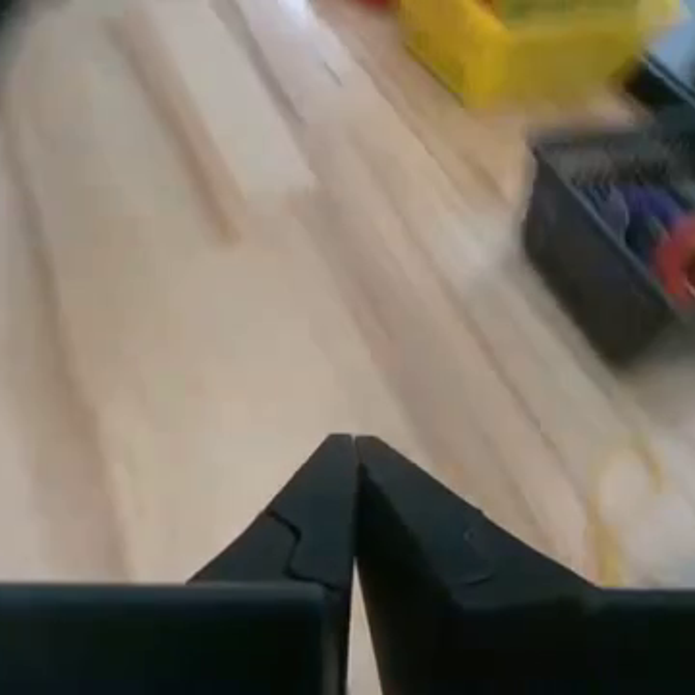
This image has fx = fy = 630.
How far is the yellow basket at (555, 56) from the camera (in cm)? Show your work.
True size ~ 14.4 cm
Edges: (414, 53), (639, 53)
Size in pixels = 639 - 414 = 225 px
Distance = focal length * true size / size in pixels = 630 * 14.4 / 225 = 40.3 cm
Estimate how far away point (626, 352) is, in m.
0.25
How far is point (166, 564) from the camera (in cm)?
19.3
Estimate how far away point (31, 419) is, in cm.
21.4
